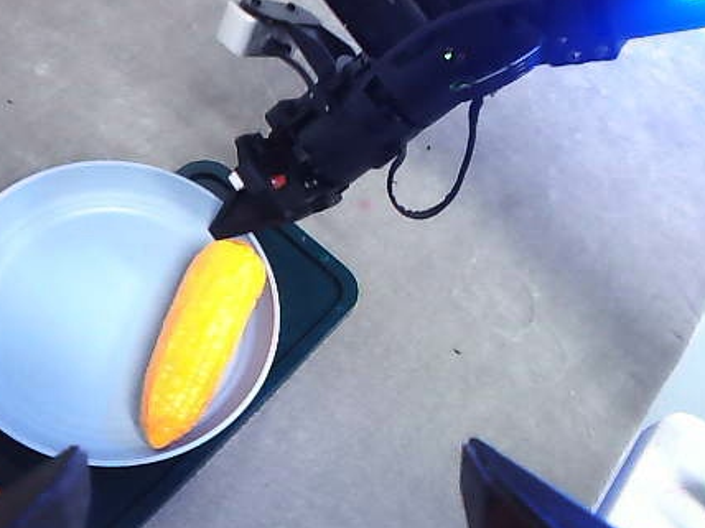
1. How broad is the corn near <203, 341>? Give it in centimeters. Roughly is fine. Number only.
5
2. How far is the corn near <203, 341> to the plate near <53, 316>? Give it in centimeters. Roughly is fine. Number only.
10
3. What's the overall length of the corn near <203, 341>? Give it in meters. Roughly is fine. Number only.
0.15
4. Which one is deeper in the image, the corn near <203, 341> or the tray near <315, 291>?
tray
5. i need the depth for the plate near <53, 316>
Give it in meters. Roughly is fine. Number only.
0.48
